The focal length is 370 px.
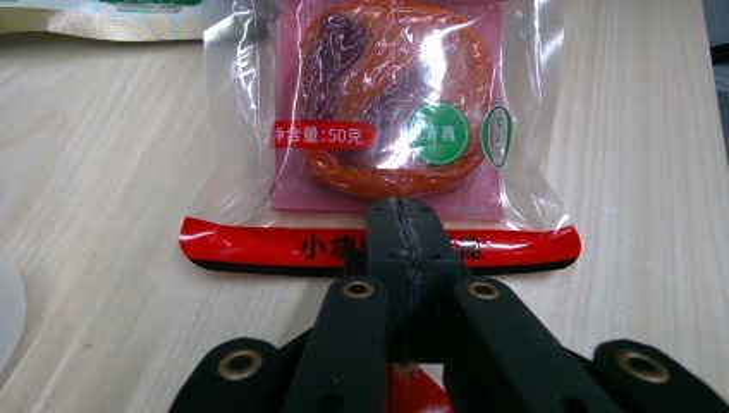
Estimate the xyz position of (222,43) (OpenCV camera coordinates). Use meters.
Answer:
(-0.048, -0.055, 0.126)

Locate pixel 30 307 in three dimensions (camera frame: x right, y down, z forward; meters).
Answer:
(-0.091, 0.027, 0.101)

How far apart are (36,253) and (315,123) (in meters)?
0.091

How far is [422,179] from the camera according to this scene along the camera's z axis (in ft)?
0.309

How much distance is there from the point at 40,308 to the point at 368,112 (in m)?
0.103

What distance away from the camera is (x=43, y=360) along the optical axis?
0.313 ft

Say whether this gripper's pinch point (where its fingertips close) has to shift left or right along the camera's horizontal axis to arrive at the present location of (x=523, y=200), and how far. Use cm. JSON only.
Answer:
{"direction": "right", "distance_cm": 4.2}

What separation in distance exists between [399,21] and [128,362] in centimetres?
11.3

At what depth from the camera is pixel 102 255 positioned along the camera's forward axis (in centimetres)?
10.8

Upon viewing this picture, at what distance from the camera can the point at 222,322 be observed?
0.335ft

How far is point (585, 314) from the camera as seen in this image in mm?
109

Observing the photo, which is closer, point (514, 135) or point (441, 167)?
point (441, 167)

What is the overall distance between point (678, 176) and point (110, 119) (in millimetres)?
199

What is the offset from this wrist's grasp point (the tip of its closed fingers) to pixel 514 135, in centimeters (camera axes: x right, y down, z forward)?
(4.3, -3.3, 1.8)

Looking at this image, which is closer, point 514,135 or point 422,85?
point 422,85

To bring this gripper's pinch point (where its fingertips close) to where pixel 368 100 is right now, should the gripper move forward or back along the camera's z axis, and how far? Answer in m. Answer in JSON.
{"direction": "back", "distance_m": 0.021}

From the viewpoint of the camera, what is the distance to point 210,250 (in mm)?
104

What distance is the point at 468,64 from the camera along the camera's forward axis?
0.323 ft

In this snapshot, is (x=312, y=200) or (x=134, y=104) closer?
(x=312, y=200)

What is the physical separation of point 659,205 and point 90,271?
0.180 m

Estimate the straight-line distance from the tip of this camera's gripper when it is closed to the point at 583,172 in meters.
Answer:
0.071

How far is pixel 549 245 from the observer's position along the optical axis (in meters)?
0.106

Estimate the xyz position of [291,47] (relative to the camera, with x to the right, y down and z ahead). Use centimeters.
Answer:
(-1.8, -3.9, 9.2)

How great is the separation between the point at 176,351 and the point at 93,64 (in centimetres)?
11.0

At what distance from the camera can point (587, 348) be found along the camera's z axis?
104 millimetres
